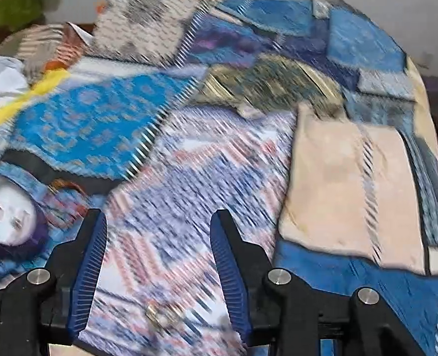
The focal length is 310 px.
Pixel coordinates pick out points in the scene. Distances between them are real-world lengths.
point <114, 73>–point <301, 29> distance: 0.473 metres
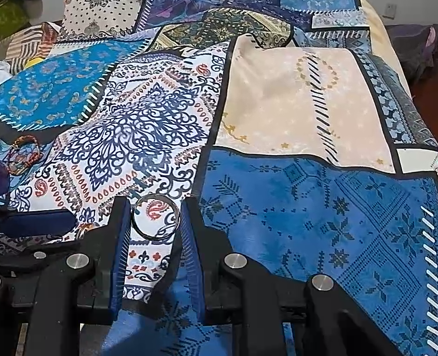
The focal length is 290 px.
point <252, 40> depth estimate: 0.348 metres
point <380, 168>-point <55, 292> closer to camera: point <55, 292>
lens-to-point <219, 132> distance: 0.252 metres
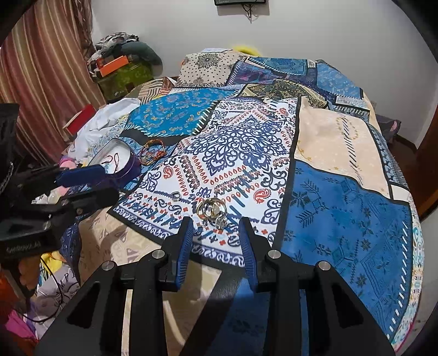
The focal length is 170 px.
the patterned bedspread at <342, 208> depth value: 0.129 metres
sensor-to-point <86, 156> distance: 0.622 metres
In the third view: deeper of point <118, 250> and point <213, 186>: point <213, 186>
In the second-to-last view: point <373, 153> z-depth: 0.234 metres
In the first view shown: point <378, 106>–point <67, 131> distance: 0.545 metres
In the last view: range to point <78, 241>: 0.175 metres
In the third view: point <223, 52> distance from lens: 0.594 metres
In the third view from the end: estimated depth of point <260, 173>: 0.300 metres
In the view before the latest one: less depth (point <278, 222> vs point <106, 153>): point <278, 222>
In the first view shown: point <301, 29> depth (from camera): 0.695 metres
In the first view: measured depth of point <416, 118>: 0.499 metres
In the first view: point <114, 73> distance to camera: 0.589 metres
